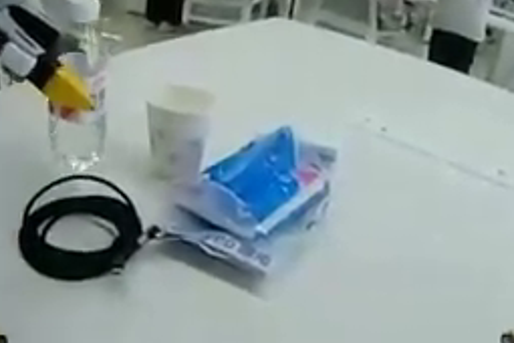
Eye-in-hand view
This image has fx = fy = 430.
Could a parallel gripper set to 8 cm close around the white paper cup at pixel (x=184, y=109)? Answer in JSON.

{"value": true}

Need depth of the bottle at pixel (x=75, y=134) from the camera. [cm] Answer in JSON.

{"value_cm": 38.4}

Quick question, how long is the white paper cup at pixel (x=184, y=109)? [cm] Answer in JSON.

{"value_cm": 9.8}

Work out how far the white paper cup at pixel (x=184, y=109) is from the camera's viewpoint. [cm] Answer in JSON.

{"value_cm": 43.7}

